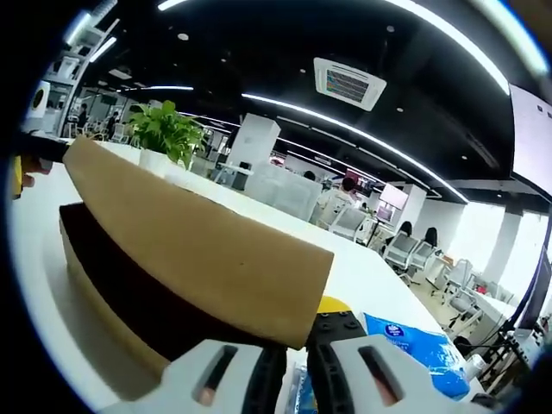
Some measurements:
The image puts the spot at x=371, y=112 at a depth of 2.7 meters.
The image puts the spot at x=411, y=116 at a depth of 2.2 meters.
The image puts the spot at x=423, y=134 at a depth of 2.5 meters.
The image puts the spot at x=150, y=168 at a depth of 0.5 meters.
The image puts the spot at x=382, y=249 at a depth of 2.8 meters.
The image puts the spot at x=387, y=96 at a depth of 2.0 meters.
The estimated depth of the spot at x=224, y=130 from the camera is 4.9 meters.
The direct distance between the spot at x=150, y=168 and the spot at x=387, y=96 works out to 3.0 meters.
